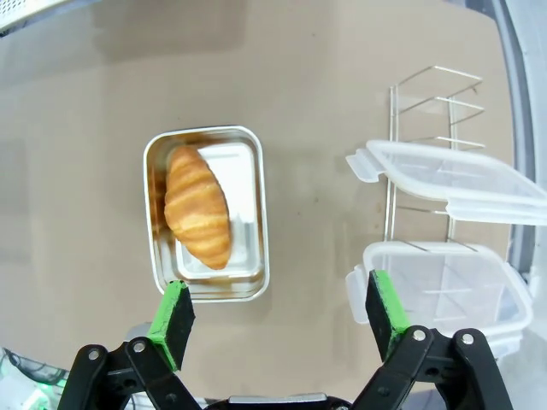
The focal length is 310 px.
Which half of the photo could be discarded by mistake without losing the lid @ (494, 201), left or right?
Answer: Left.
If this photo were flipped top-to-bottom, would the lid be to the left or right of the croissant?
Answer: Right.
